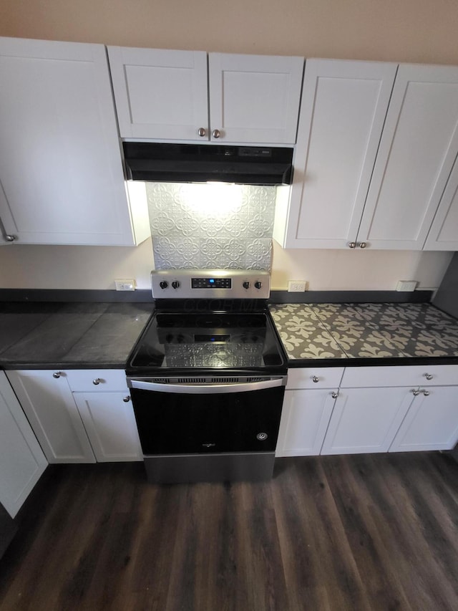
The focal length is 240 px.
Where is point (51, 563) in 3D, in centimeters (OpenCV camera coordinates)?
(-91, 132, 124)

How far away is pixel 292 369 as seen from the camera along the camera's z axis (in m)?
1.29

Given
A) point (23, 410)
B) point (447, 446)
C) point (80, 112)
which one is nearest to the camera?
point (80, 112)

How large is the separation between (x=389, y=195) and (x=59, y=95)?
5.25 ft

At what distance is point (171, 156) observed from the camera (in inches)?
43.8

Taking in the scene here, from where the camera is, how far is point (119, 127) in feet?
3.52

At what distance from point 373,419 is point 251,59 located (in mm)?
1952

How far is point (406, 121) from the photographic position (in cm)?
113

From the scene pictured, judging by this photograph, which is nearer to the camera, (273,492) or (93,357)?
(93,357)

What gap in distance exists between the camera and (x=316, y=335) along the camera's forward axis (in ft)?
4.73

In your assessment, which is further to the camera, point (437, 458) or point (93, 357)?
point (437, 458)

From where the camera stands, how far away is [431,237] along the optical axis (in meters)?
1.37

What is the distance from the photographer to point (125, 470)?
1.64 metres

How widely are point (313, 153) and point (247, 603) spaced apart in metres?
2.14

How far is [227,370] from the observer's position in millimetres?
1187

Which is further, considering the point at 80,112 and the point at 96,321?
the point at 96,321

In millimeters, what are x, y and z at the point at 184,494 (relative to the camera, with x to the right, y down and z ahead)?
(-280, 1184, 1525)

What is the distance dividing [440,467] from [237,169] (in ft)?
7.71

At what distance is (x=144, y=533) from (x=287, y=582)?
779 mm

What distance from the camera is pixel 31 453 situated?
1.41m

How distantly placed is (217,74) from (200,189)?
1.69ft

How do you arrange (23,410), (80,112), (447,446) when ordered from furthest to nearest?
(447,446)
(23,410)
(80,112)

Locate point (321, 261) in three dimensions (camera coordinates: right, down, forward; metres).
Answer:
(0.65, -0.31, 1.71)
